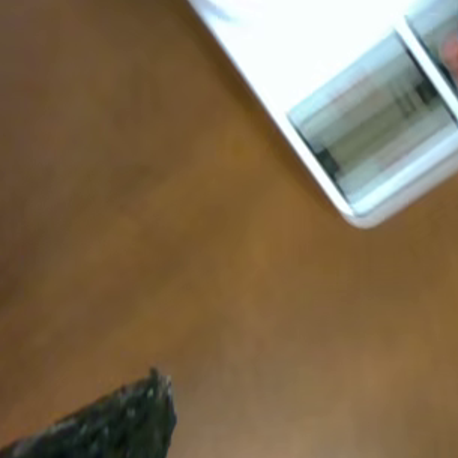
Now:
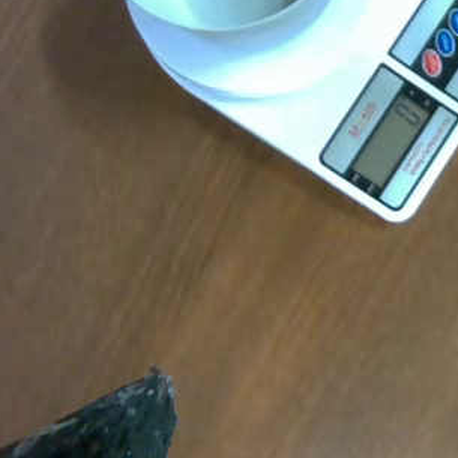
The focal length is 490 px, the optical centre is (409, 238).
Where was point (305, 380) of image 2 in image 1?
[196, 339]
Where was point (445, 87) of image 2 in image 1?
[456, 86]
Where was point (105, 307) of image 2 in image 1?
[28, 184]
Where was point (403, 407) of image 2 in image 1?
[283, 408]
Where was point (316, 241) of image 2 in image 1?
[259, 199]
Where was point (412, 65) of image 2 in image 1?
[427, 43]
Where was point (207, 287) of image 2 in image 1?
[133, 204]
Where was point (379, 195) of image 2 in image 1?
[336, 179]
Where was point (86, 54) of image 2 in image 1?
out of view
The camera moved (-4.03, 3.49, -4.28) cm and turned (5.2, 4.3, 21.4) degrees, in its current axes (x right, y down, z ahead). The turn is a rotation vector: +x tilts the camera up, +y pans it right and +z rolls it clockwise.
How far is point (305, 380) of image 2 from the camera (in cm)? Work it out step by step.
In image 1: (196, 339)
Lens distortion: small
Corrected for the turn = (196, 339) rotated by (-5.2, -4.3, -21.4) degrees = (208, 473)
Disparity in x = 208 - 305 = -97 px
Pixels from centre = 208 - 409 = -201 px
Depth = (focal length * move right - pixels from centre * move ahead) / disparity = (490 * (-4.03) - (-201) * (-4.28)) / (-97) = (-1974.7 - 860.28) / (-97) = -2834.98 / (-97) = 29.2 cm
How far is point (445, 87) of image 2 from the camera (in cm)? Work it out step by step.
In image 1: (456, 86)
Lens distortion: small
Corrected for the turn = (456, 86) rotated by (-5.2, -4.3, -21.4) degrees = (370, 133)
Disparity in x = 370 - 445 = -75 px
Pixels from centre = 370 - 409 = -39 px
Depth = (focal length * move right - pixels from centre * move ahead) / disparity = (490 * (-4.03) - (-39) * (-4.28)) / (-75) = (-1974.7 - 166.92) / (-75) = -2141.62 / (-75) = 28.6 cm
